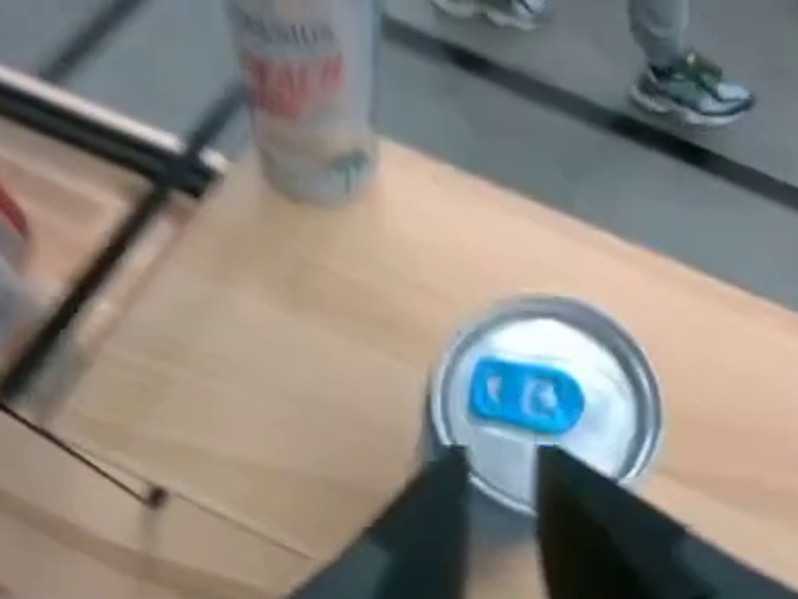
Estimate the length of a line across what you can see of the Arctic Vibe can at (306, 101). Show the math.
Physical size ≈ 4.8 cm
Edges: (254, 101), (375, 101)
Size in pixels = 375 - 254 = 121 px
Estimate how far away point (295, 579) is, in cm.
39.0
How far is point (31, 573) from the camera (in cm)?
37.6
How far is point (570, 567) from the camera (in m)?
0.084
